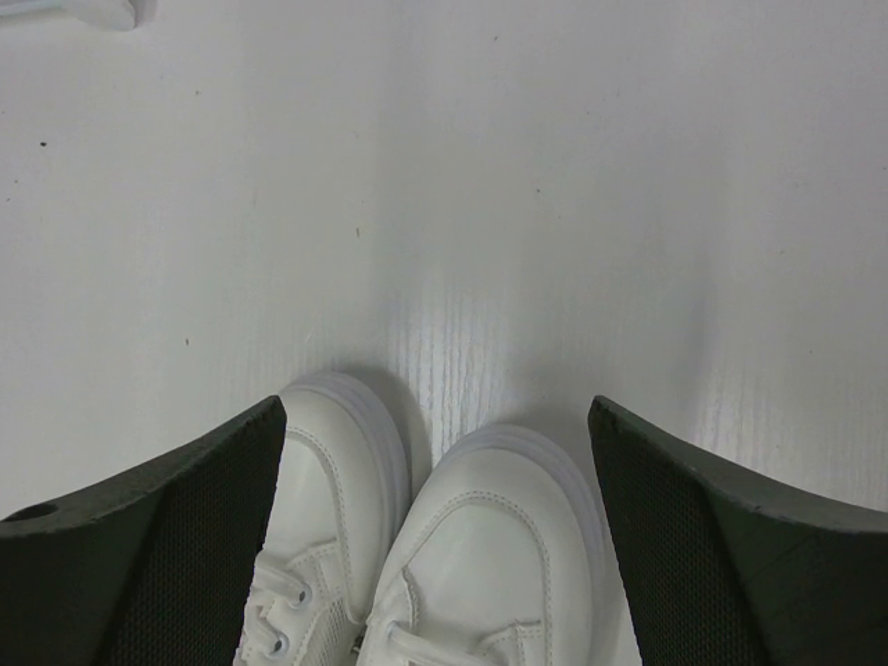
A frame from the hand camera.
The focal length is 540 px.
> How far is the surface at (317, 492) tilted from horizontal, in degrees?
16 deg
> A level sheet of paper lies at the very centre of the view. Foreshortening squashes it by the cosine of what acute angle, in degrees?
20 deg
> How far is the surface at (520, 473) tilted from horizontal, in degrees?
49 deg
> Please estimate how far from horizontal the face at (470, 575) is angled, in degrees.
10 deg
